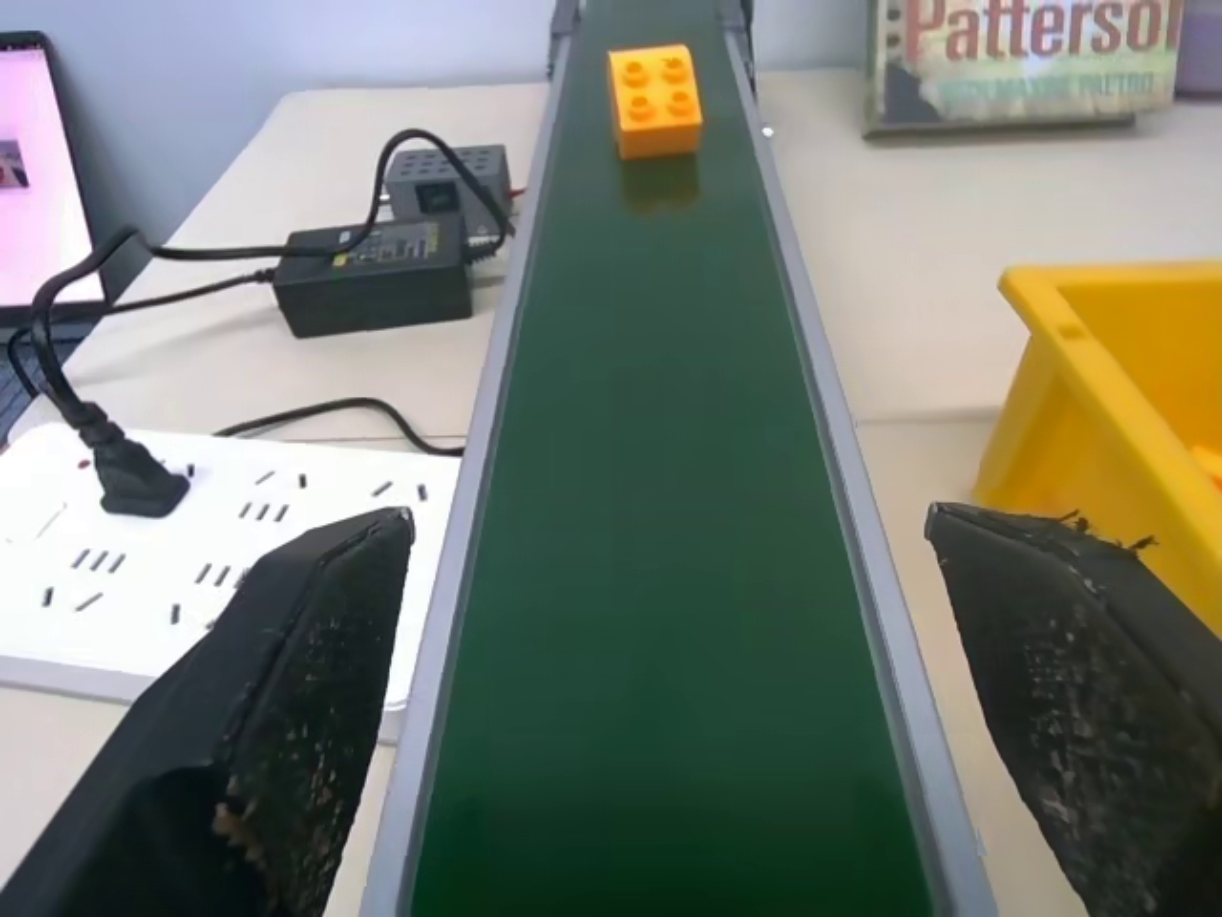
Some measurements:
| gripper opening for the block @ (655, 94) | 3 centimetres |
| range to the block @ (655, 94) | 30 centimetres |
